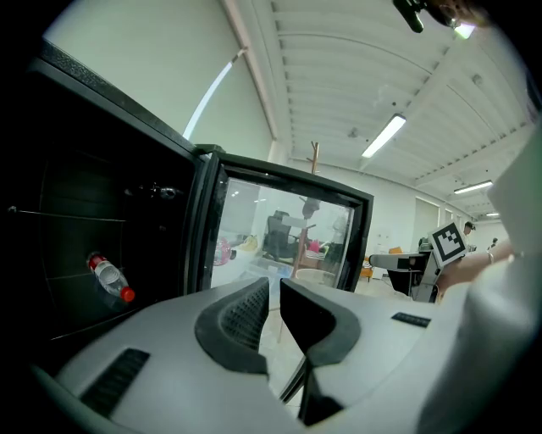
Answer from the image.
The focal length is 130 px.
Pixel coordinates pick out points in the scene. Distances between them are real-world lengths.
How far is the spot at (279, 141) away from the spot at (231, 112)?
1.62 metres
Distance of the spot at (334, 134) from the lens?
2.28 metres
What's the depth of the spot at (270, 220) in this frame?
0.25 metres
